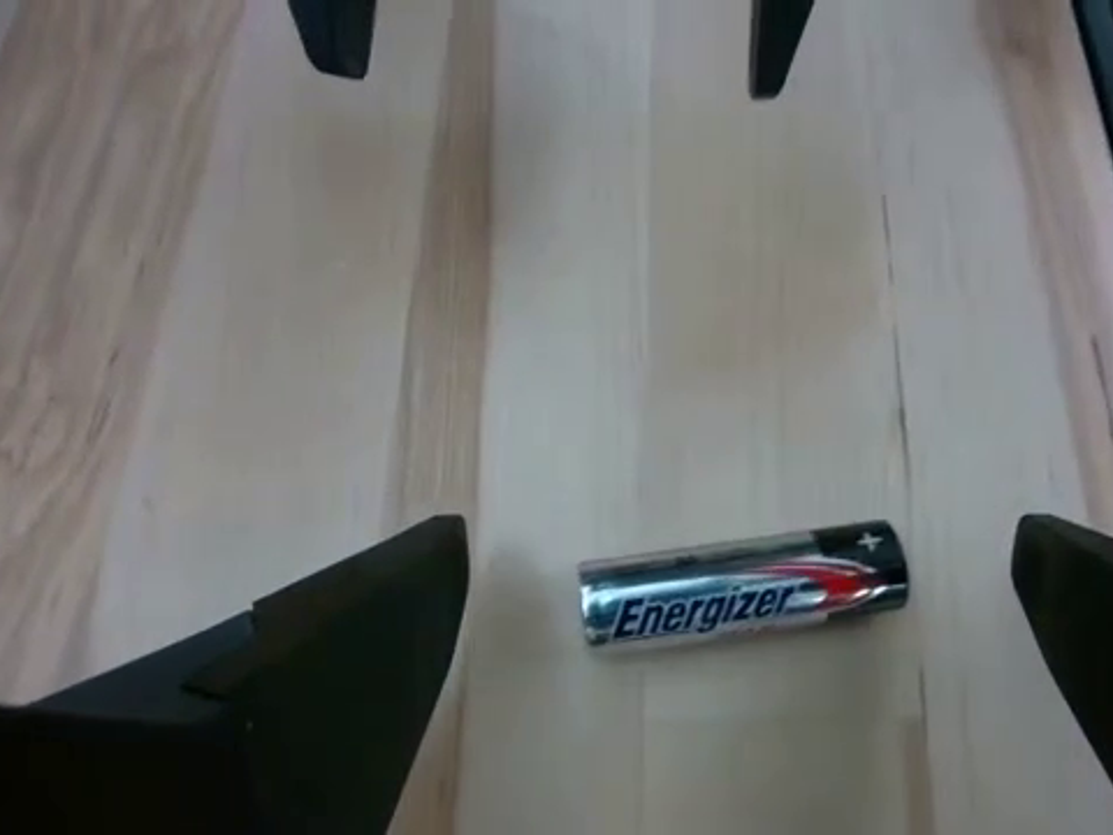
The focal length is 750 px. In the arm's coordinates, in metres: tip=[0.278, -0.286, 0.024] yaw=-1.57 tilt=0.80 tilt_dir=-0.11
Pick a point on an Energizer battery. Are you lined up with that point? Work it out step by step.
Energizer battery: pixel (745, 608)
Going straight down, the gripper lands at: (730, 565)
Offset right in the image ≈ 0.002 m
Offset up in the image ≈ -0.006 m
Image right, in the arm's axes = (cos(yaw), sin(yaw)) = (cos(-1.57), sin(-1.57)) = (0.001, -1.000)
Image up, in the arm's axes = (-sin(yaw), cos(yaw)) = (1.000, 0.001)
Move = offset right × image right + offset up × image up = 0.002 × (0.001, -1.000) + (-0.006) × (1.000, 0.001) = (-0.006, -0.002) m
Target = tip + move = (0.278, -0.286) + (-0.006, -0.002) = (0.272, -0.288) m
Length of the move = √((-0.006)² + (-0.002)²) = 0.006 m
Lined up (within 0.02 m)? 0.006 < 0.02, so yes
